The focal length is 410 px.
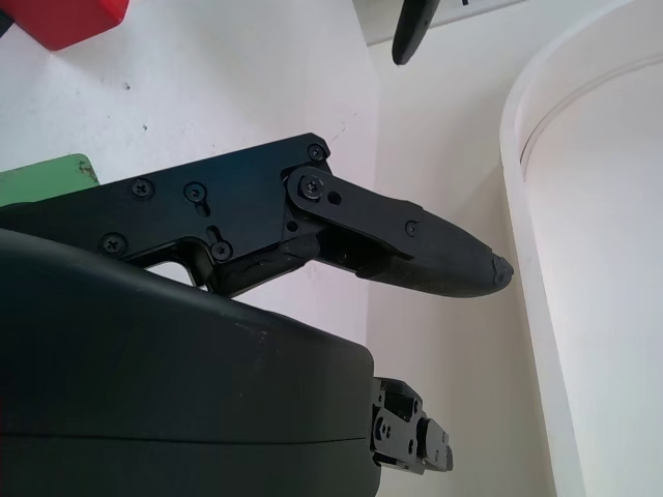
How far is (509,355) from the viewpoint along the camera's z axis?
2.000ft

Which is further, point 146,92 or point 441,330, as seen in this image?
point 441,330

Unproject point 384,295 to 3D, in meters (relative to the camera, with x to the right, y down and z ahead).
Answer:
(0.074, 0.076, 0.675)

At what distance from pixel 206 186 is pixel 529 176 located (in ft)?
2.48

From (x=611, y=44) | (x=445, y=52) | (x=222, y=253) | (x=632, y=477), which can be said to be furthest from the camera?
(x=445, y=52)

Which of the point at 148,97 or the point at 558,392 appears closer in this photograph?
the point at 148,97

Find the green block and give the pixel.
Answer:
(42, 177)

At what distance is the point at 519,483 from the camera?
55.4cm

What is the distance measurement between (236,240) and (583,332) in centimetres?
64.7

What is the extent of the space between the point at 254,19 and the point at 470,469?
2.071 ft

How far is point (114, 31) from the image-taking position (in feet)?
0.80

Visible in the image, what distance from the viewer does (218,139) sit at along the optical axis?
0.33m

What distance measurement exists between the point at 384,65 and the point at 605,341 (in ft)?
2.33

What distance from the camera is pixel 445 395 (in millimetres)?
611

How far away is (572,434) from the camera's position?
0.53 m

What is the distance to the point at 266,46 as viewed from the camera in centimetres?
42.6

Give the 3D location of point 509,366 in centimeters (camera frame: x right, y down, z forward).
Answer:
(25.2, 17.4, 60.4)

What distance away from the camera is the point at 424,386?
0.62 meters
